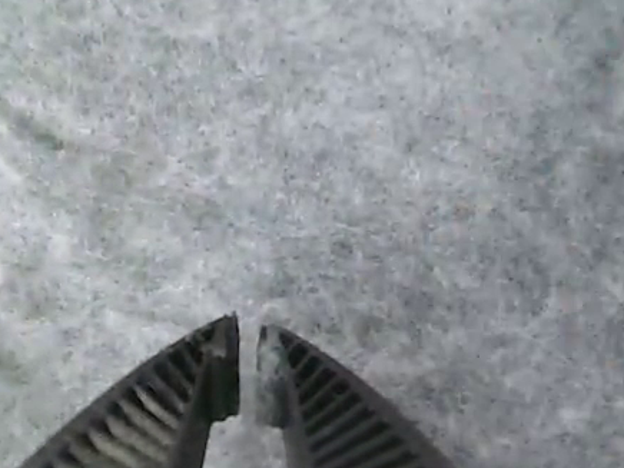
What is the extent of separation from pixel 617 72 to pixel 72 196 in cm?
12.7

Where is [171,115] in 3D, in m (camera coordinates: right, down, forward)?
(-0.033, -0.028, 0.150)

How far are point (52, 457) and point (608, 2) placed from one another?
146 mm

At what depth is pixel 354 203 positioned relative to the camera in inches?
5.78

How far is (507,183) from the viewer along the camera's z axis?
146mm

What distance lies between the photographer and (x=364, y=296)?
0.472 ft

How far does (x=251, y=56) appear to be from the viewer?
0.15 meters

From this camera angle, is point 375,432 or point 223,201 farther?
point 223,201

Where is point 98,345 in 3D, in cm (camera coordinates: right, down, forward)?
(-4.8, 2.5, 14.3)

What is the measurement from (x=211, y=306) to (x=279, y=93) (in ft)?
0.17

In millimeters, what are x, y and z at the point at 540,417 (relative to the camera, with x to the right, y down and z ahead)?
(49, 39, 140)

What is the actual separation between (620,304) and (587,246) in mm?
14

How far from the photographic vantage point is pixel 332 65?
0.494 feet

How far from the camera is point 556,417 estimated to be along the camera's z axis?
0.14 meters

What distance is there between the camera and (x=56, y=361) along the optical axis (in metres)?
0.14

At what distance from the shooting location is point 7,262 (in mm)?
147

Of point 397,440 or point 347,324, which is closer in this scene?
point 397,440

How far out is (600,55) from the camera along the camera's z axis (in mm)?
148

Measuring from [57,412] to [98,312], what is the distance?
0.91 inches

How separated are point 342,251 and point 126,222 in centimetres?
5.0
